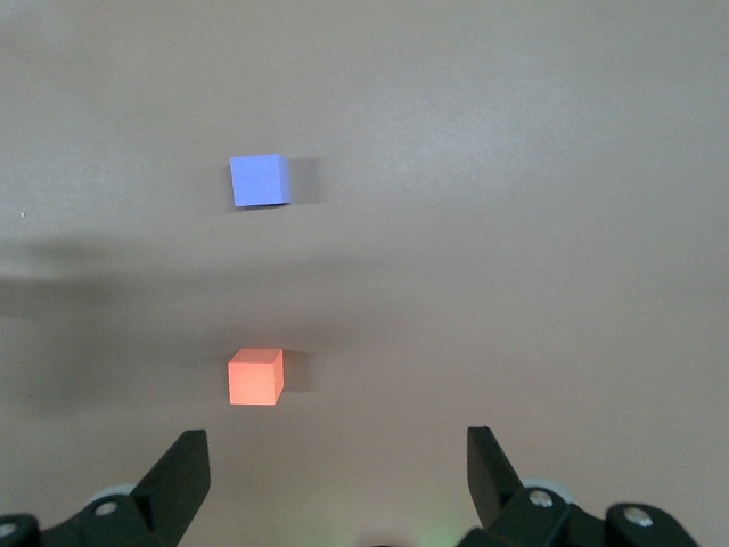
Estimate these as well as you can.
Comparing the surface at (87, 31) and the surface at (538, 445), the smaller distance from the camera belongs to the surface at (87, 31).
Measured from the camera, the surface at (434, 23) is 55.6 cm away.
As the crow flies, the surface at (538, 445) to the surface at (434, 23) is 61.1 cm.
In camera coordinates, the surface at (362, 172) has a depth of 59.3 cm.
